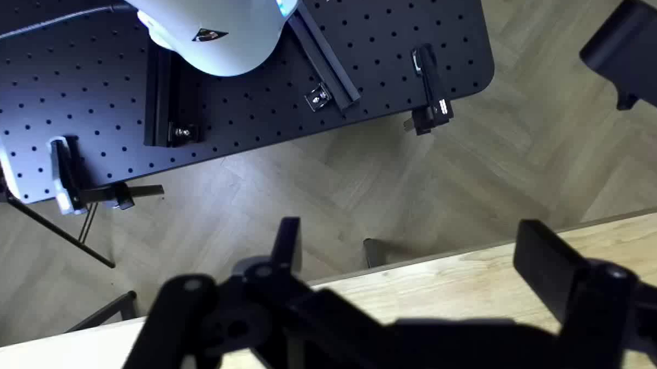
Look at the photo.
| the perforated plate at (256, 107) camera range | 0.56 m. |
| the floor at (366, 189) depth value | 1.35 m. |
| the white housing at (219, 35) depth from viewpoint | 0.43 m. |
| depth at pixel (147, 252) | 1.40 m. |
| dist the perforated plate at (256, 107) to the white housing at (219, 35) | 0.14 m. |
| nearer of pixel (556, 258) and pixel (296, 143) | Pixel (556, 258). |
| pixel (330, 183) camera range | 1.36 m. |
